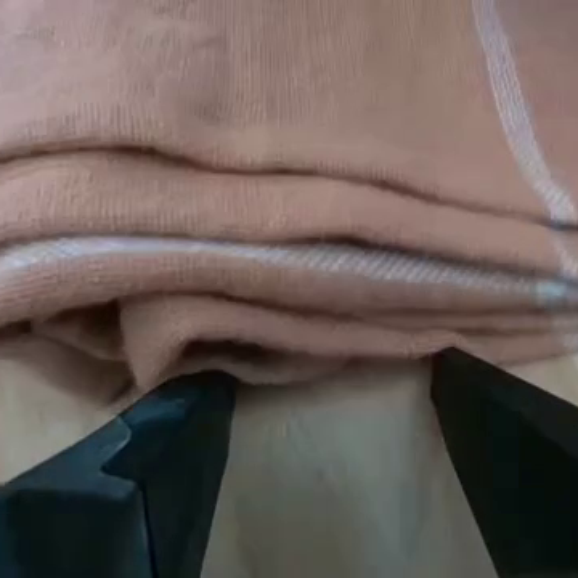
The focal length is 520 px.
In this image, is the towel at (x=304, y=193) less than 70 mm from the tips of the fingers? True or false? True.
